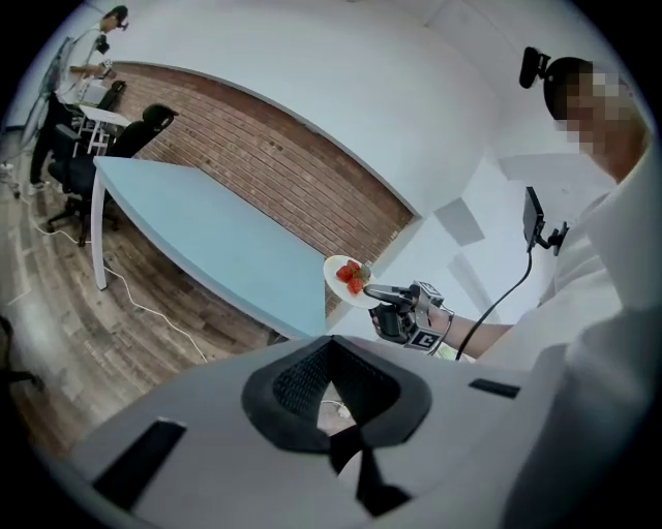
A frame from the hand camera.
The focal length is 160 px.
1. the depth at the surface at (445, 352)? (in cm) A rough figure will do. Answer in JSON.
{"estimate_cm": 102}
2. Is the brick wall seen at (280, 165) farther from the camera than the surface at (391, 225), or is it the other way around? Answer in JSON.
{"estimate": "surface at (391, 225)"}
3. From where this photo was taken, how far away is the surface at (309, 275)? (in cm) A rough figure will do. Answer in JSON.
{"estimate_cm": 72}
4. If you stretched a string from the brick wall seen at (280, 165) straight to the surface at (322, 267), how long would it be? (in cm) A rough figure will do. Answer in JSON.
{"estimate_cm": 74}
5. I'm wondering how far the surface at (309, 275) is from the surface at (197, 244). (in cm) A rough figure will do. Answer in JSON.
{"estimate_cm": 47}
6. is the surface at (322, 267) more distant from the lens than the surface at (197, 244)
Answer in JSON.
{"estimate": true}
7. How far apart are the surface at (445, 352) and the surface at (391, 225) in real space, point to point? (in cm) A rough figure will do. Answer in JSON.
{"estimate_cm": 115}
